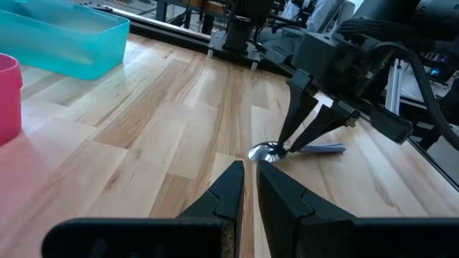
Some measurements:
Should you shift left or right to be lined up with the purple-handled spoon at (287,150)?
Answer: right
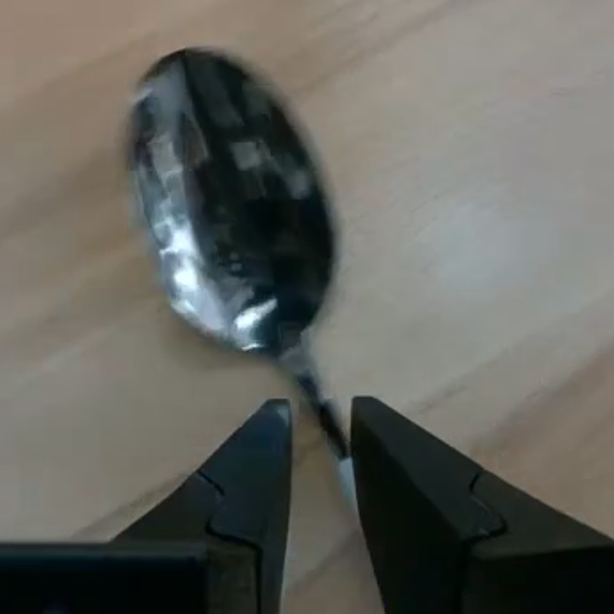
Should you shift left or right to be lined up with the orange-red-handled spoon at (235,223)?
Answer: left
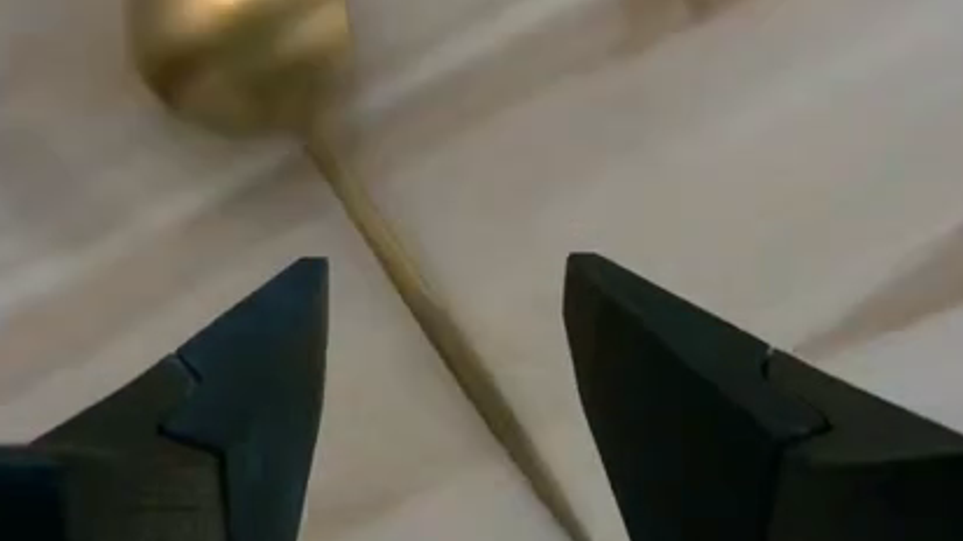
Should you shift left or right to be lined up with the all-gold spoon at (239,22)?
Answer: left
